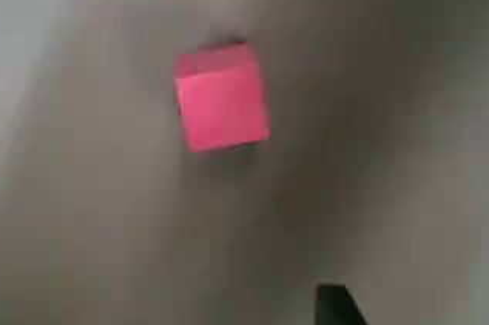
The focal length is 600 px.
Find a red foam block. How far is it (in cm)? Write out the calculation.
Location: (222, 96)
Edges: (177, 104), (262, 87)
Span in pixels = √((262 - 177)² + (104 - 87)²) = 87 px
Physical span ≈ 6.1 cm
Depth = focal length · physical span / span in pixels = 600 · 6.1 / 87 = 42.1 cm
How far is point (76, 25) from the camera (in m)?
0.48
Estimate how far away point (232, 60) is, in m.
0.44
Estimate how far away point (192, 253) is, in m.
0.55
